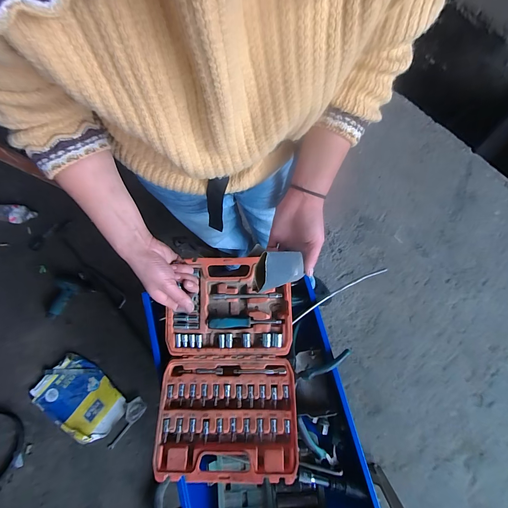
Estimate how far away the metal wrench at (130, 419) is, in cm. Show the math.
Edge pixels: (146, 403), (107, 446)
Actual size parallel to the image plane ≈ 22.5 cm
Size in the image = √((146 − 107)² + (446 − 403)²) = 58 px
Focal length ≈ 280 px
Depth = focal length × actual size / size in the image = 280 × 22.5 / 58 = 108.6 cm
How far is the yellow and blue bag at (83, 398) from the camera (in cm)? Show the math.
Edge pixels: (46, 369), (111, 429)
Actual size parallel to the image plane ≈ 36.5 cm
Size in the image = √((111 − 46)² + (429 − 369)²) = 88 px
Depth = focal length × actual size / size in the image = 280 × 36.5 / 88 = 116.1 cm
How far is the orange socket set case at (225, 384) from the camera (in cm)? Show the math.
Edge pixels: (225, 258), (225, 483)
Actual size parallel to the image plane ≈ 42.2 cm
Size in the image = 483 − 258 = 225 px
Depth = focal length × actual size / size in the image = 280 × 42.2 / 225 = 52.5 cm
